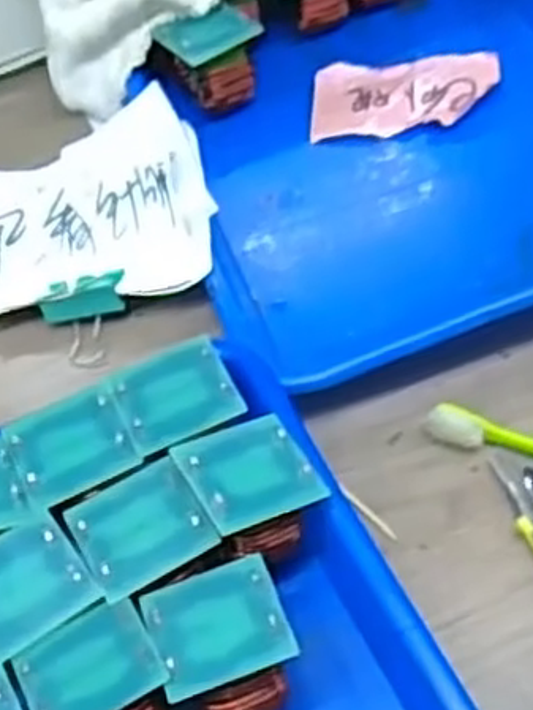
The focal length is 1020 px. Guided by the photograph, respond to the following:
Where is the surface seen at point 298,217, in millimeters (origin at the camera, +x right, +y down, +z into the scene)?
(17, -72, 548)

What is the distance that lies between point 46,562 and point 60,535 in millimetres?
11

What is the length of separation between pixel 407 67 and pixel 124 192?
196mm

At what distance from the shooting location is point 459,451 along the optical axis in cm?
44.1

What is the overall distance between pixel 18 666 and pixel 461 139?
366mm

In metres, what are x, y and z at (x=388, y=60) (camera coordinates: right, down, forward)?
(0.072, -0.172, 0.621)

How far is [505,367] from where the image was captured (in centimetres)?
46.7

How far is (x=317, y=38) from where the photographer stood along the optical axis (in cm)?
65.1

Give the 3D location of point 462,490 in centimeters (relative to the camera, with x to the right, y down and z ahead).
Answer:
(8.3, 5.8, 43.0)

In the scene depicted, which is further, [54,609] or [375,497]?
[375,497]

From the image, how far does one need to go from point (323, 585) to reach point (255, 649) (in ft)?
0.195

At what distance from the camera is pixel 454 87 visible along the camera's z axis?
594 mm

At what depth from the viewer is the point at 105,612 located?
14.37 inches

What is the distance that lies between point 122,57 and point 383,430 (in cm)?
29.0

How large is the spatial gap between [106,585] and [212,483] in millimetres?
54

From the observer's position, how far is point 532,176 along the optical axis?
539 mm

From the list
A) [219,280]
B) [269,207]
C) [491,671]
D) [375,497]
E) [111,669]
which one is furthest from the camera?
[269,207]

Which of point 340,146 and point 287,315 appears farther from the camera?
point 340,146

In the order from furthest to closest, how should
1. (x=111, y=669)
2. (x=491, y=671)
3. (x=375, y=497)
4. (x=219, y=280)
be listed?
(x=219, y=280), (x=375, y=497), (x=491, y=671), (x=111, y=669)

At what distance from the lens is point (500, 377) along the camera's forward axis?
0.464 metres

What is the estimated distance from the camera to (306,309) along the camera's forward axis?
0.508 metres

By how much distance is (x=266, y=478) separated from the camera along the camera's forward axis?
1.268ft

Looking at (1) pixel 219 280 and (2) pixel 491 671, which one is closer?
(2) pixel 491 671
